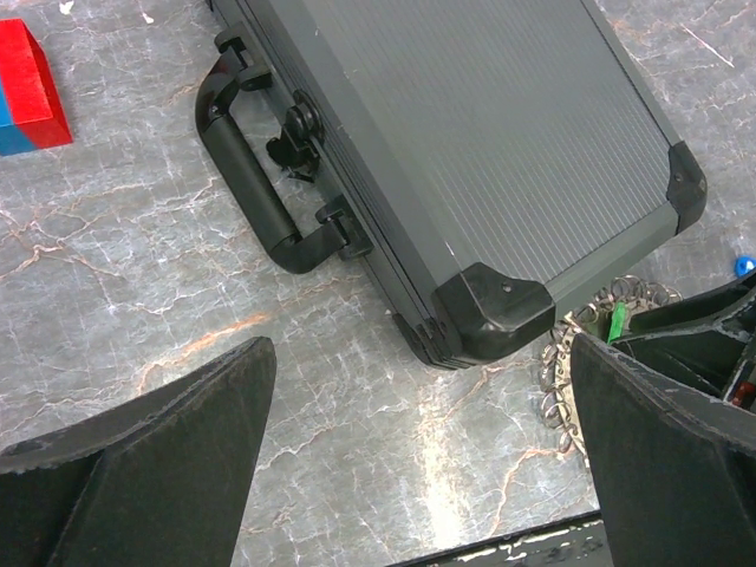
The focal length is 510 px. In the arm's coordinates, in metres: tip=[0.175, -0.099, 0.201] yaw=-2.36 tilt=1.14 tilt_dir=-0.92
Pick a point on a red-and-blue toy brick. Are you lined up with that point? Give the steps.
Red-and-blue toy brick: pixel (0, 70)
Spot straight below the gripper: (338, 381)
Gap right in the picture ≈ -0.197 m
Gap up in the picture ≈ 0.166 m
Picture right, in the arm's axes = (cos(yaw), sin(yaw)) = (cos(-2.36), sin(-2.36)) = (-0.710, -0.704)
Picture up, in the arm's axes = (-sin(yaw), cos(yaw)) = (0.704, -0.710)
Move = gap right × picture right + gap up × picture up = -0.197 × (-0.710, -0.704) + 0.166 × (0.704, -0.710) = (0.257, 0.021) m
Goal = tip + move = (0.175, -0.099) + (0.257, 0.021) = (0.432, -0.078) m
Length of the move = √(0.257² + 0.021²) = 0.258 m
Lined up (within 0.02 m)? 0.258 ≥ 0.02, so no
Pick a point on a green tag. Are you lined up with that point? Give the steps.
Green tag: pixel (619, 315)
Spot straight below the gripper: (338, 381)
Gap right in the picture ≈ 0.217 m
Gap up in the picture ≈ 0.052 m
Picture right, in the arm's axes = (cos(yaw), sin(yaw)) = (cos(-2.36), sin(-2.36)) = (-0.710, -0.704)
Picture up, in the arm's axes = (-sin(yaw), cos(yaw)) = (0.704, -0.710)
Move = gap right × picture right + gap up × picture up = 0.217 × (-0.710, -0.704) + 0.052 × (0.704, -0.710) = (-0.117, -0.190) m
Goal = tip + move = (0.175, -0.099) + (-0.117, -0.190) = (0.058, -0.289) m
Length of the move = √((-0.117)² + (-0.190)²) = 0.223 m
Lined up (within 0.02 m)? 0.223 ≥ 0.02, so no
